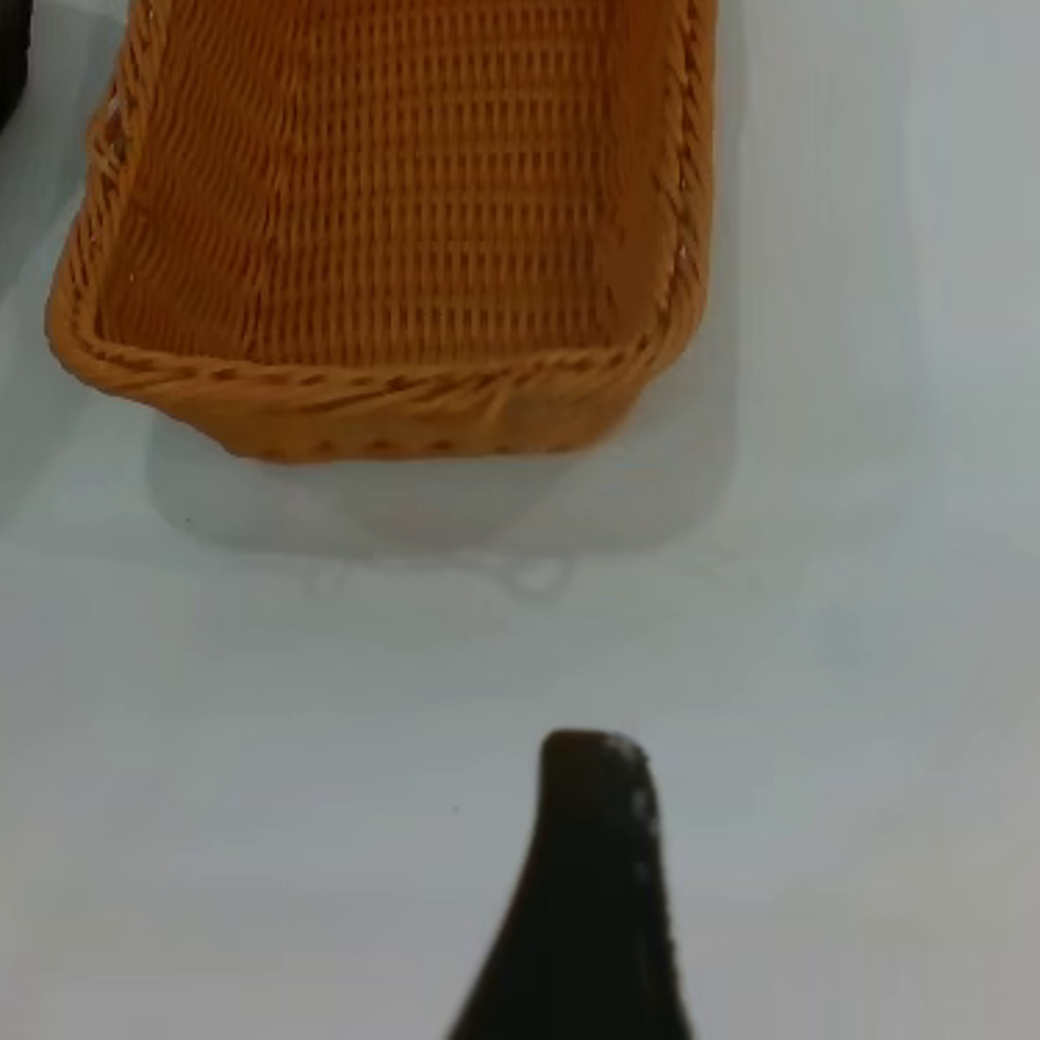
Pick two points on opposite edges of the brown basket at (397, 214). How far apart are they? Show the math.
Actual span ~ 19.2 cm
Edges: (117, 68), (710, 94)
Span in the image = sqrt((710 - 117)**2 + (94 - 68)**2) = 594 px
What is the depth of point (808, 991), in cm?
44.7
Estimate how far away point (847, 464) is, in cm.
52.7
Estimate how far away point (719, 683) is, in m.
0.496
